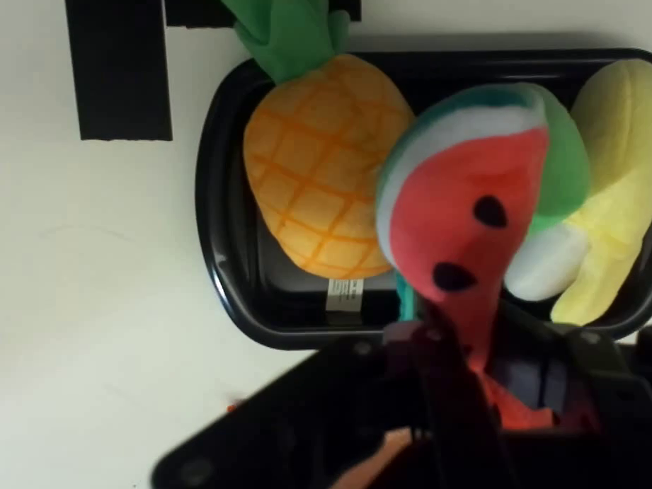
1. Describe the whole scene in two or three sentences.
A black tray sits on a white surface and holds soft plush toys, including a pineapple on the left and a yellow, banana-like one on the right. A plush watermelon slice is in front of the tray, with its lower end between the dark fingers of a gripper. Strips of black tape are on the surface at the upper left.
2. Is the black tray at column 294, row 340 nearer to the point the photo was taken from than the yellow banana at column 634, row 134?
No.
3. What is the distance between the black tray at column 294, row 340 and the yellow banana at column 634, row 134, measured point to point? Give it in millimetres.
The distance is about 196 mm.
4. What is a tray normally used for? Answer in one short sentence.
It is used for holding or carrying items.
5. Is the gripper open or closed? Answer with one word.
Closed
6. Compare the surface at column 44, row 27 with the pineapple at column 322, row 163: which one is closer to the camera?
I'd say the pineapple at column 322, row 163.
